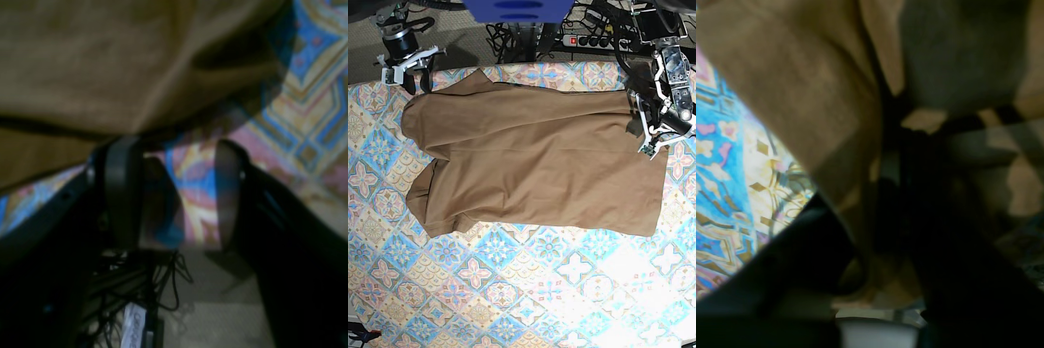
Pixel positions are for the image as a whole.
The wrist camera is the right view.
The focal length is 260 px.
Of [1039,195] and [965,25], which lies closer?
[965,25]

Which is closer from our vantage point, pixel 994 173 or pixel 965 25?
pixel 965 25

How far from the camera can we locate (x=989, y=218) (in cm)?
11.8

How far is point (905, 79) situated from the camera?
0.097 m

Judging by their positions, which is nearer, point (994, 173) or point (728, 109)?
point (994, 173)

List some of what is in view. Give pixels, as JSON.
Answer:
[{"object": "t-shirt", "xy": [803, 87]}]

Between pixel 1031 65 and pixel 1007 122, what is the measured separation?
0.82 inches

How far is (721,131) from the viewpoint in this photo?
0.513 ft

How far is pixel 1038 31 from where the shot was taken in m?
0.080

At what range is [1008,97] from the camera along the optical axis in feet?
0.300

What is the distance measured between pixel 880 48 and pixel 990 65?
3.8cm

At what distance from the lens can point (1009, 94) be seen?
9.1 centimetres

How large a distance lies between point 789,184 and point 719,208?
7.1 centimetres

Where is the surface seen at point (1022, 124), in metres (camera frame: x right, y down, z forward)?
(0.057, -0.019, 0.095)

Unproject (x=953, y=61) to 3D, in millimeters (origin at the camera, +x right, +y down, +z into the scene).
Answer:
(29, -39, 90)

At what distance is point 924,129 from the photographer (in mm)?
106

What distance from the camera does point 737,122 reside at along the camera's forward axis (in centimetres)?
14.9

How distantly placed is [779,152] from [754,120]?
0.021 metres
